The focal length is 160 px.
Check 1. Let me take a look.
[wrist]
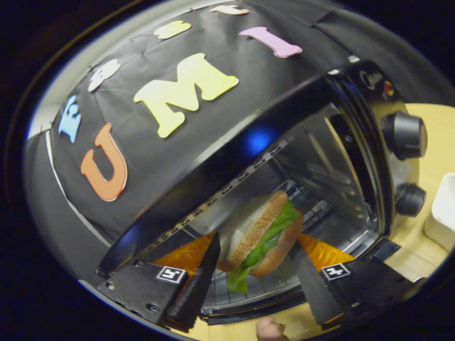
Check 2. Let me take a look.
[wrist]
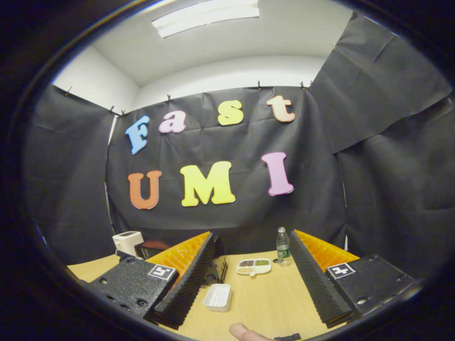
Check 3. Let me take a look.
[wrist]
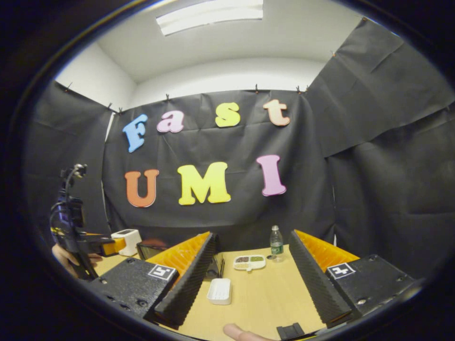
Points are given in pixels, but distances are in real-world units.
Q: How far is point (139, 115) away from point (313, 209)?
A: About 162.8 cm.
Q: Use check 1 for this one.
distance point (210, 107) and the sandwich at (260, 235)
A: About 49.6 cm.
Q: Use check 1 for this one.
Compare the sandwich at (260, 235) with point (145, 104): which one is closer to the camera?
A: The sandwich at (260, 235).
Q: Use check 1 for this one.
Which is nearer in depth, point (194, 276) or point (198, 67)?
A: Point (194, 276).
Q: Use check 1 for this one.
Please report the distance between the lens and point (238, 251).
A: About 10.7 cm.
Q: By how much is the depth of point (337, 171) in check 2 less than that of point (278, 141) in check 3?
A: 22.1 cm.
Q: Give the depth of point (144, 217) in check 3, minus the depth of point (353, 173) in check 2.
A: 30.2 cm.
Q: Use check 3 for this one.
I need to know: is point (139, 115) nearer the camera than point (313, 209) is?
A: No.
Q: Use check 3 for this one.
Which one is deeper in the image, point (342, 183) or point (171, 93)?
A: Point (171, 93).
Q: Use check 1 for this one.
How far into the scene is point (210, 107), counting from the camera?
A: About 48.9 cm.
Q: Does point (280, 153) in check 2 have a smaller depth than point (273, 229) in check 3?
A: No.
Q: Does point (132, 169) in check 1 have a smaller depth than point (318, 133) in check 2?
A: Yes.
